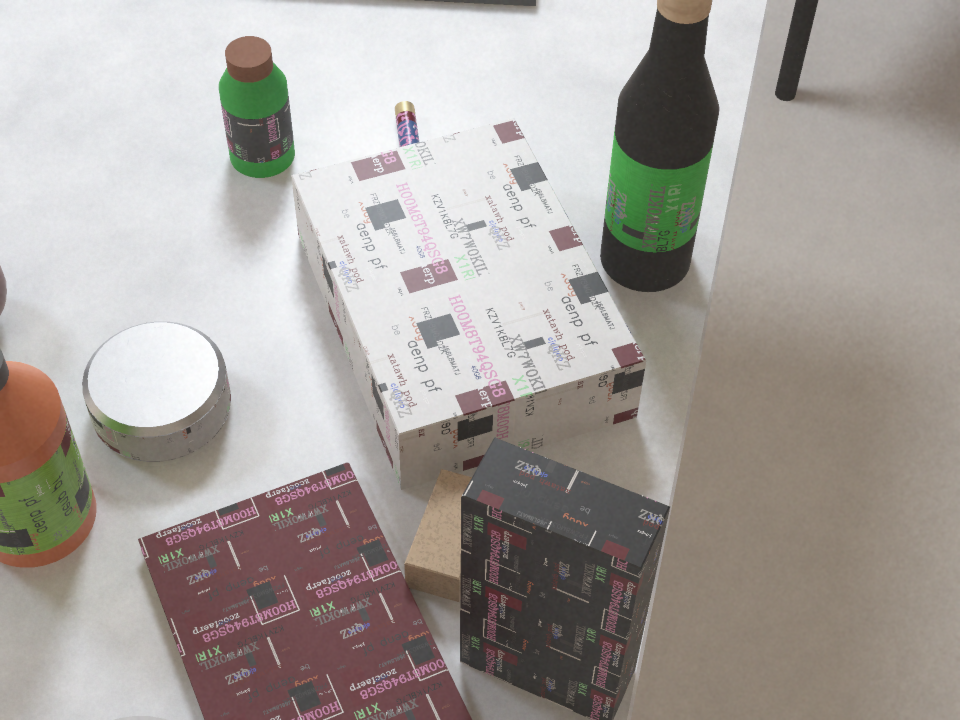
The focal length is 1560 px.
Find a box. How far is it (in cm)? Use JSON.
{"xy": [439, 541], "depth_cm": 87.2}
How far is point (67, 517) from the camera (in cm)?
87.2
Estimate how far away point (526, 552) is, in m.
0.732
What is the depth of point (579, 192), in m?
1.068
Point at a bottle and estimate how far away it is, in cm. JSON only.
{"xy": [256, 109], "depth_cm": 102.0}
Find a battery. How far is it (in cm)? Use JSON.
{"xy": [406, 123], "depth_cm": 108.5}
